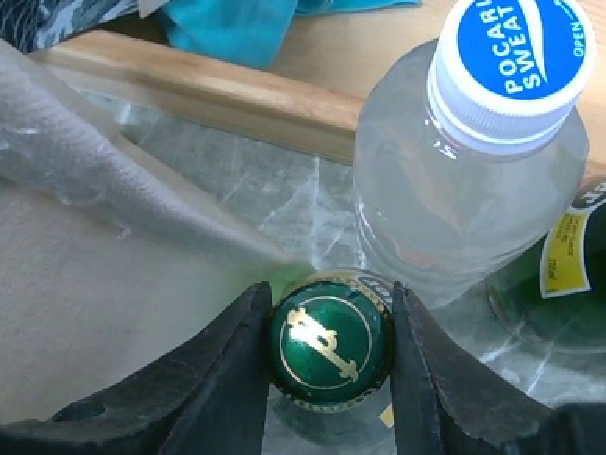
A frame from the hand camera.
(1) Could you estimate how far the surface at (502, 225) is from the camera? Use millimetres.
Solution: Around 155 millimetres.
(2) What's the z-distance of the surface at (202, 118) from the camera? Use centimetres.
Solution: Roughly 33.0 centimetres from the viewpoint.
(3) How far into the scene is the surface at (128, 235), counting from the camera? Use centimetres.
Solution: Looks like 11.7 centimetres.
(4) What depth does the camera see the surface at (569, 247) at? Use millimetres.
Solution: 194 millimetres or so.
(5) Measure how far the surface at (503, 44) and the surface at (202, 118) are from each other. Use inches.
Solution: Roughly 9.3 inches.
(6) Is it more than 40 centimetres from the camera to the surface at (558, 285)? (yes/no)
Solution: no
